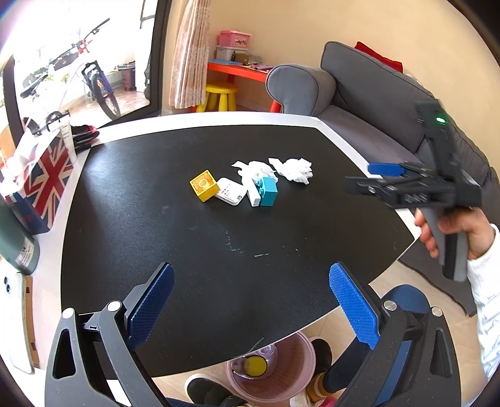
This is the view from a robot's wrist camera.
Find the teal block. Give the pixel, then the depth in cm.
(x=268, y=190), 26.9 cm
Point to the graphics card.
Not in the image
Estimate the camera's range to the pink bin.
About 46.6 cm
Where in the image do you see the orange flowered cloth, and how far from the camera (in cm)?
Not in this picture
